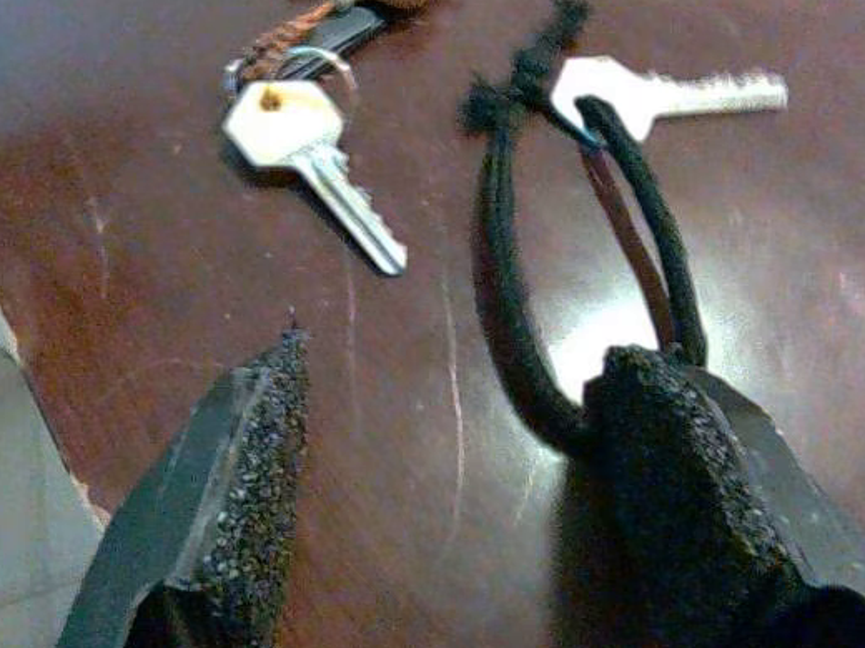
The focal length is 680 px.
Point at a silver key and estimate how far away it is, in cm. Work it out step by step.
Location: (641, 98)
Edge pixels: (551, 94), (780, 108)
Size in pixels = √((780 − 551)² + (108 − 94)²) = 229 px
Real size ≈ 5.3 cm
Distance from the camera = focal length × real size / size in pixels = 680 × 5.3 / 229 = 15.7 cm
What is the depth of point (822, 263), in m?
0.128
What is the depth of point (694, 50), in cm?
16.3
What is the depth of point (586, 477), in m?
0.105
